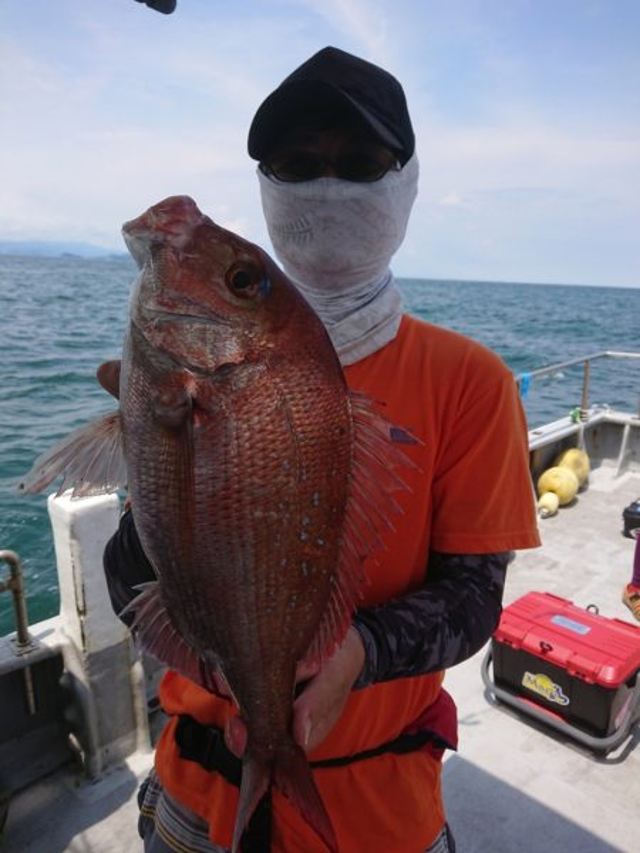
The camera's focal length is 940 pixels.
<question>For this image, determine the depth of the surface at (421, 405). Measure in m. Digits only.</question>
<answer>1.039</answer>
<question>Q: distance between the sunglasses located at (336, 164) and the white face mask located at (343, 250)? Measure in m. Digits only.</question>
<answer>0.099</answer>
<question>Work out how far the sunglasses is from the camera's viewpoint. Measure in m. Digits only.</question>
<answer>1.071</answer>
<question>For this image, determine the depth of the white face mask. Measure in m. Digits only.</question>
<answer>1.103</answer>
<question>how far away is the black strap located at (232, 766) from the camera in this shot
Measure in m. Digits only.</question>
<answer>1.053</answer>
